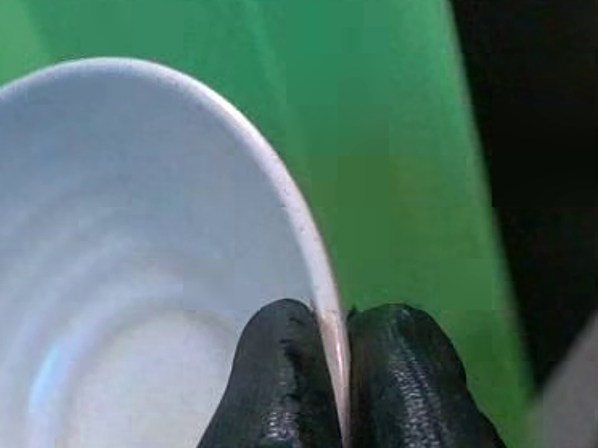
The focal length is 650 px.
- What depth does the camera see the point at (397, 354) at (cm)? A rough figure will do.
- Approximately 7 cm
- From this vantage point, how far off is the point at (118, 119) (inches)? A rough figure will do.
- Approximately 6 in
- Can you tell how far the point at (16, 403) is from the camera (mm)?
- Approximately 170 mm
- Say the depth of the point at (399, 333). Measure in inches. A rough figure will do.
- Approximately 3 in
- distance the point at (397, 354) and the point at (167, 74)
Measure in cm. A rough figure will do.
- Approximately 7 cm
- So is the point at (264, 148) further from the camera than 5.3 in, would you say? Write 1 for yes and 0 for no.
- 0
